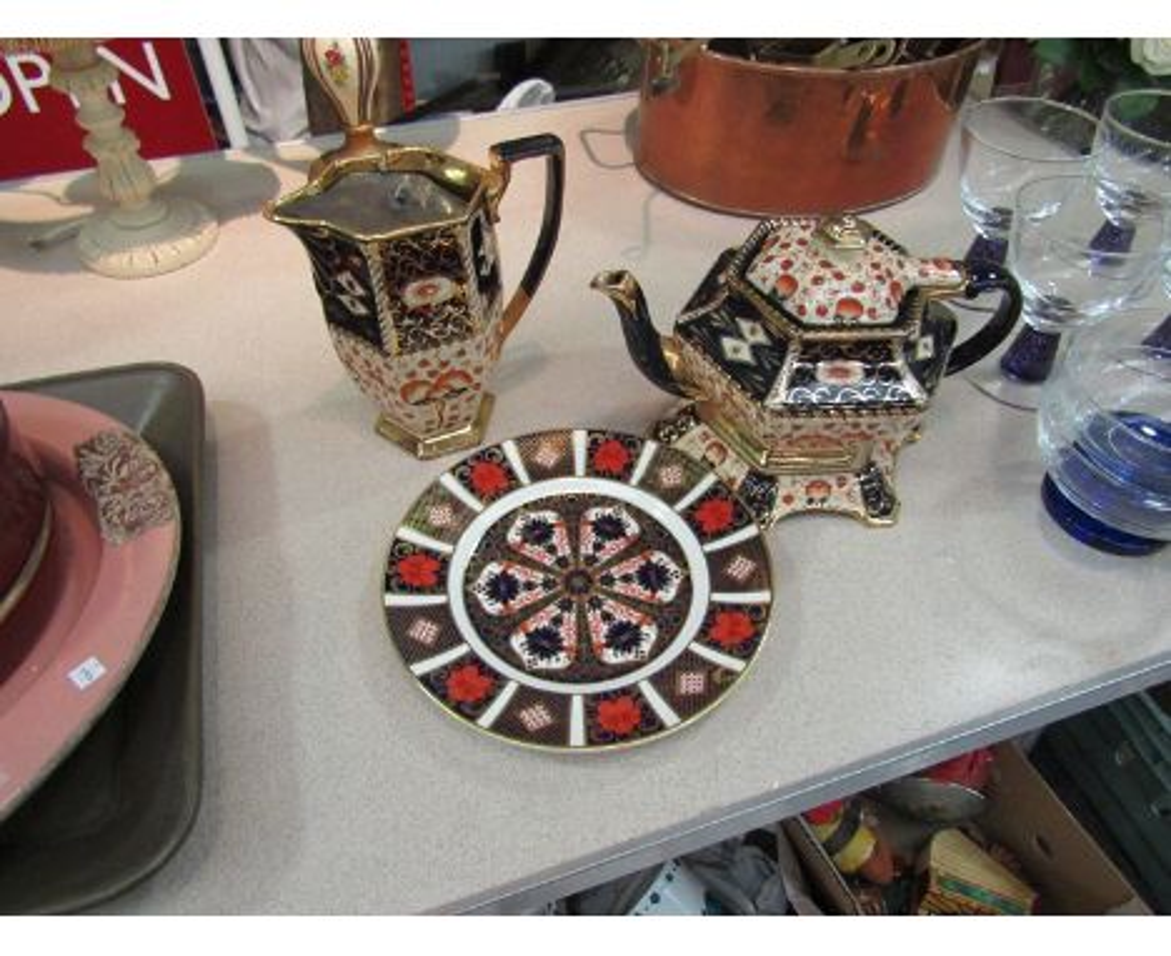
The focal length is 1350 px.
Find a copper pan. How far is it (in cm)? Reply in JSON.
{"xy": [794, 128], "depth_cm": 98.2}
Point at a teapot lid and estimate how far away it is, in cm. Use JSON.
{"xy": [836, 274], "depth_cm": 76.8}
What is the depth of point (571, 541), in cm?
82.0
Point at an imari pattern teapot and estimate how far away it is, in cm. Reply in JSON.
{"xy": [809, 361], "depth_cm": 77.8}
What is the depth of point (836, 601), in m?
0.81
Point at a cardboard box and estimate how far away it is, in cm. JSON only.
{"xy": [1022, 837], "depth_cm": 105.3}
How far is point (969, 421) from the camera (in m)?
0.92
